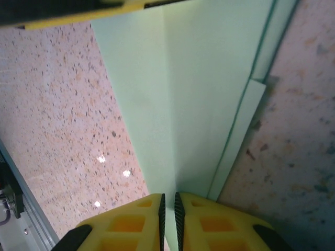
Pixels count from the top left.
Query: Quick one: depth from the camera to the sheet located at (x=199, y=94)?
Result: around 0.074 m
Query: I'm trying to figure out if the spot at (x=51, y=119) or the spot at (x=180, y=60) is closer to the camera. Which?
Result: the spot at (x=180, y=60)
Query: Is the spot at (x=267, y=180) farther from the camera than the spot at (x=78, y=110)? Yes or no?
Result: no
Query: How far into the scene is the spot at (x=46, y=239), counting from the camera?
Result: around 0.281 m
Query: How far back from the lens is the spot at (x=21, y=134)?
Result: around 0.257 m
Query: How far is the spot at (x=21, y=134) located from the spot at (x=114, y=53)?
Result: around 0.226 m
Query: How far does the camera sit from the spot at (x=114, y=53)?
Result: around 0.102 m
